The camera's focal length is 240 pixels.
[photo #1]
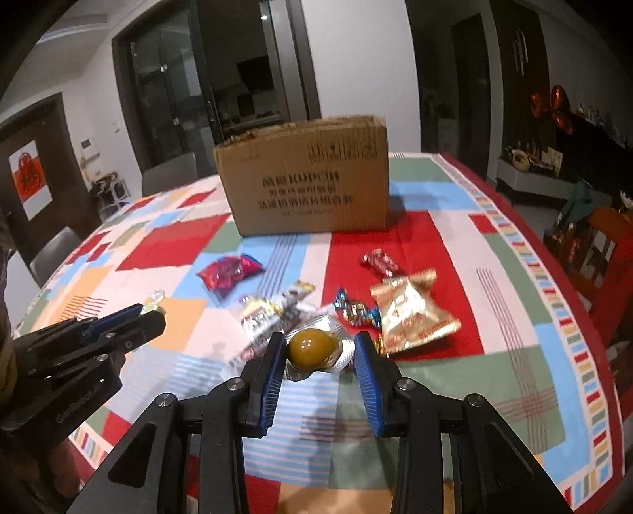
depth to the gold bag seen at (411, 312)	187 mm
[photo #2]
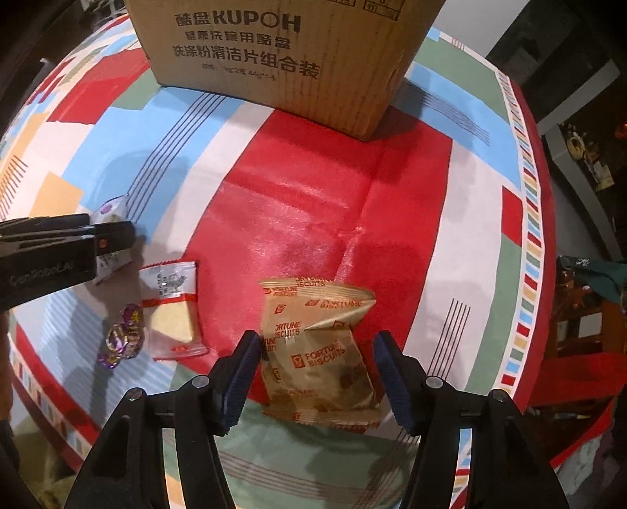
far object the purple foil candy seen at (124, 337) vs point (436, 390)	the purple foil candy seen at (124, 337)
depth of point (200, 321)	136 mm
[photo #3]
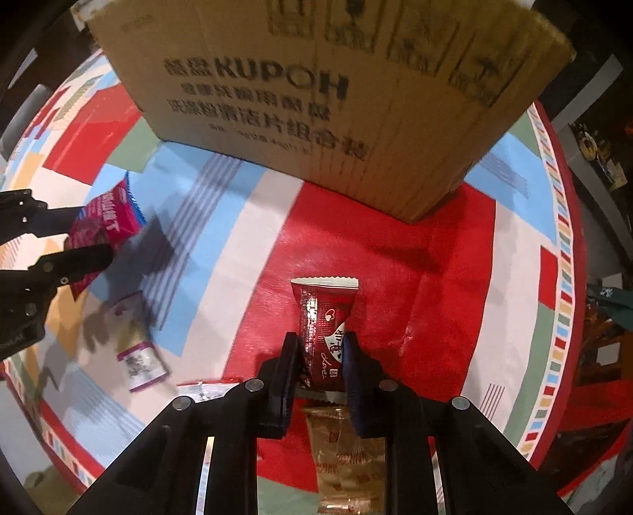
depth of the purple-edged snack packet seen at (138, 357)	121 mm
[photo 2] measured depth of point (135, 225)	139 mm
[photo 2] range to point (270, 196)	154 mm
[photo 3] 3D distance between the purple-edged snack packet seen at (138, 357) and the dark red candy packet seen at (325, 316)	127 mm
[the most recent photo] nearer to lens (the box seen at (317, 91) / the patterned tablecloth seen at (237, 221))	the box
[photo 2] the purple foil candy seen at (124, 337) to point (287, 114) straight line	204 mm
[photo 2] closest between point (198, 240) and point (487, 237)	point (198, 240)
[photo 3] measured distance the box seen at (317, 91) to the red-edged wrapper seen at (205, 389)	167 mm
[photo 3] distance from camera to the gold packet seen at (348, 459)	96 mm
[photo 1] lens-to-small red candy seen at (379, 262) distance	266 mm
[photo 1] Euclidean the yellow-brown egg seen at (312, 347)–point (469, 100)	3544 mm
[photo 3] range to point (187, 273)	145 mm
